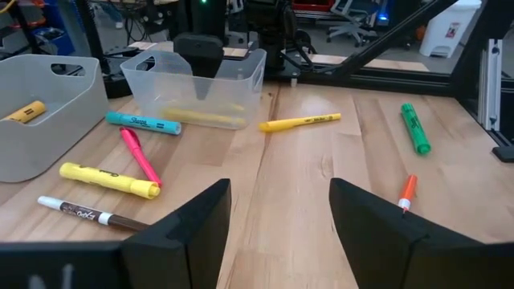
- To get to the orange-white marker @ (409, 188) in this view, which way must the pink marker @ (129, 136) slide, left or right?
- Right
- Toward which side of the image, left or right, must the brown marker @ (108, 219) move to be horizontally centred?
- Right
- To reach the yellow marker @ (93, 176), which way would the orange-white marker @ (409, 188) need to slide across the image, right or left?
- Left
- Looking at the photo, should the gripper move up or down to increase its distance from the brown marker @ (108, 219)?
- Up
